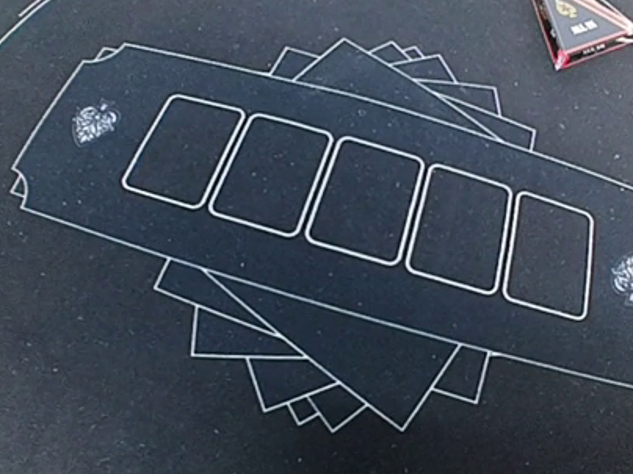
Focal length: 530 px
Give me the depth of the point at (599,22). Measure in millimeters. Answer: 232 mm
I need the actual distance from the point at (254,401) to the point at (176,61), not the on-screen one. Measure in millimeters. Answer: 142 mm
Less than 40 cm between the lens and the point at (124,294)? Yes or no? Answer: yes
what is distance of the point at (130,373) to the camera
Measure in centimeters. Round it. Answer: 16 cm
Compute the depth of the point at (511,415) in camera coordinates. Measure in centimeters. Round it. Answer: 16 cm
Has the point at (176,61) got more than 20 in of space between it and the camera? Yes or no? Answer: no
